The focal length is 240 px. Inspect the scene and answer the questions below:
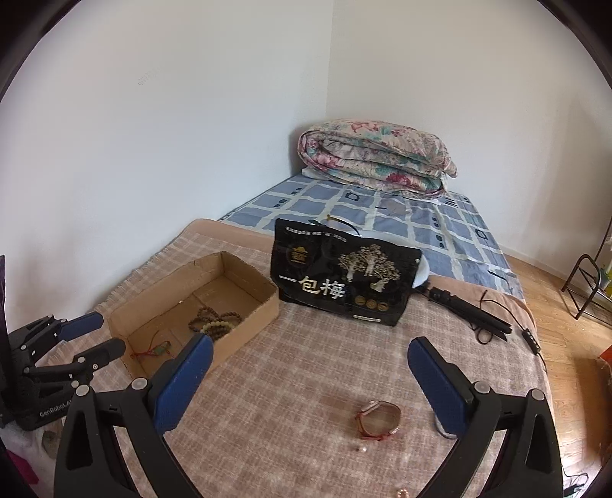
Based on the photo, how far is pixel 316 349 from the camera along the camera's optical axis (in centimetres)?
34.8

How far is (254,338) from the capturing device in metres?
0.359

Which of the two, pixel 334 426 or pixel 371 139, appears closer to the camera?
pixel 334 426

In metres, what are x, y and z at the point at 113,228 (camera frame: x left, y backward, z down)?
(0.427, -0.378, -0.082)

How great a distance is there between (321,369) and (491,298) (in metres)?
0.453

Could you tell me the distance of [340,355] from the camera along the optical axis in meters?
0.342

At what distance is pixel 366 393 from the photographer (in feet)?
0.951

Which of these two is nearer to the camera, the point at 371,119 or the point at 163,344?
the point at 163,344

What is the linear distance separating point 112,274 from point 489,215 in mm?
1931

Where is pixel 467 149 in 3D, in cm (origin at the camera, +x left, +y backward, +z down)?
(-99.6, -109.0, -72.9)

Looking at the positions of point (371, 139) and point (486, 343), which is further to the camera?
point (371, 139)

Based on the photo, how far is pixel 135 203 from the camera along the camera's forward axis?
0.420 metres

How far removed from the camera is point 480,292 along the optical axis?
1.515 feet

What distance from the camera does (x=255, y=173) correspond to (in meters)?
0.859

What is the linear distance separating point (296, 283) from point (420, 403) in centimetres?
28.0

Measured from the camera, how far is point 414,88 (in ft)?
3.323

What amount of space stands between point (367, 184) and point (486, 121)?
97.6 centimetres
